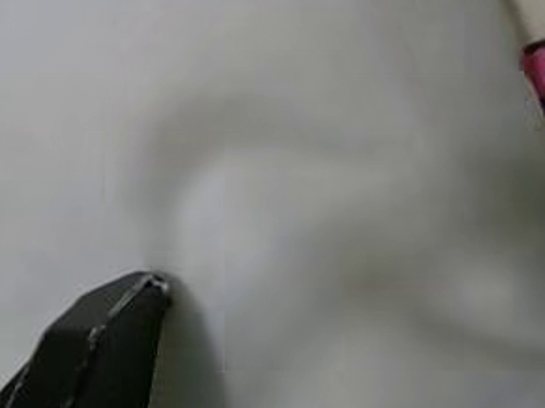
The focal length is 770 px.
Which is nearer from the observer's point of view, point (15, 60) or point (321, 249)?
point (321, 249)

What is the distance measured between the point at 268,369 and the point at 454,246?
0.030 m

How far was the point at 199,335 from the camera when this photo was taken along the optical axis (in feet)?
0.355

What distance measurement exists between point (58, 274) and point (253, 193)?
0.034 m

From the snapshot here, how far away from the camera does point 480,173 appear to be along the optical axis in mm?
100

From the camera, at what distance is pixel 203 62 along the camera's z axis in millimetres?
114

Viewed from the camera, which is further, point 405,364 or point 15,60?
point 15,60

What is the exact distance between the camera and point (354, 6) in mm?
111

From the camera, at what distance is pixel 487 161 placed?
0.329ft

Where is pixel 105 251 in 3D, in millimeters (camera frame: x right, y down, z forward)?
(-24, 7, 116)

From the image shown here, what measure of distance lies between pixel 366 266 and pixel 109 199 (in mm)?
40

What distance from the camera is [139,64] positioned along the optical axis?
0.383 ft

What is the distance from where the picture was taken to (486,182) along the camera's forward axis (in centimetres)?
10.0

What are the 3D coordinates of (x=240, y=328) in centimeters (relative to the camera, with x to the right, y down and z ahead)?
(-0.4, 1.7, 10.5)

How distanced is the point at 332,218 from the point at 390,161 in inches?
0.43

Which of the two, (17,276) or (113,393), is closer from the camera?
(113,393)

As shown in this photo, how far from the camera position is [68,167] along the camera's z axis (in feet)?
0.390

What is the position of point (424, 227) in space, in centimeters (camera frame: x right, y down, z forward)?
(2.0, 0.3, 9.9)

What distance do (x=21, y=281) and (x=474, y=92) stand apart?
0.238ft

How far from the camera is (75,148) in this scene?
4.72 inches
